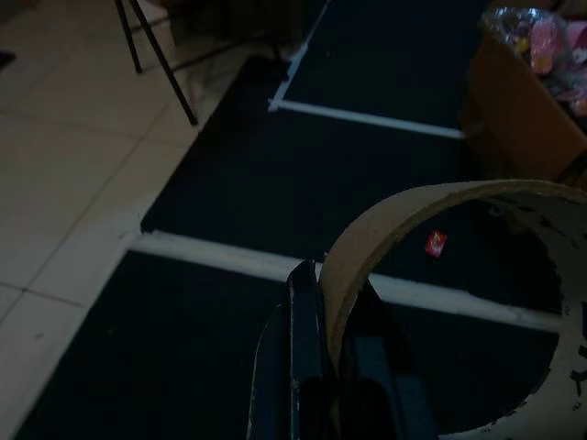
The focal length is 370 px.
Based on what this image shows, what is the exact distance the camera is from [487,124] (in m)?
1.00

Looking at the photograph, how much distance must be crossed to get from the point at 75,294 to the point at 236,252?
15.66 inches

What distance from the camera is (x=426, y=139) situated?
1.19 metres

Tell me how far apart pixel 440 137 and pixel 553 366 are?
1.19 meters

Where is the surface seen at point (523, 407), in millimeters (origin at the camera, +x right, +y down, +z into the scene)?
(67, 57, 110)

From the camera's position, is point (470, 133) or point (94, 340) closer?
point (94, 340)

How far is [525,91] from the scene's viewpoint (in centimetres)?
86.1

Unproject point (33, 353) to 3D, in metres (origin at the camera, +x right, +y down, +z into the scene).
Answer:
(-0.576, 0.308, 0.829)

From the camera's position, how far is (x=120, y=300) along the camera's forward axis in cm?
88.2

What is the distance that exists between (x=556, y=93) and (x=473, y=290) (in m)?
0.47

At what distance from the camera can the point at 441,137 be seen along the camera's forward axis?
47.10 inches

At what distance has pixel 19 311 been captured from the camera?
88.6cm

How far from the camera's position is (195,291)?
2.903 ft

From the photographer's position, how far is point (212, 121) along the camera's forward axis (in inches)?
49.90

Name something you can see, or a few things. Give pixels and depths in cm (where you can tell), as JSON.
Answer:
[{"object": "red wrapper", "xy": [435, 242], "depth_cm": 94.4}, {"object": "brown cardboard tape ring", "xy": [414, 207]}]

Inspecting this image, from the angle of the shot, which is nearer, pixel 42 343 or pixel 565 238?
pixel 565 238

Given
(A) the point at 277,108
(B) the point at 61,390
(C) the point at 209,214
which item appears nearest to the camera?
(B) the point at 61,390

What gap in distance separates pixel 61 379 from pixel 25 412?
76 mm
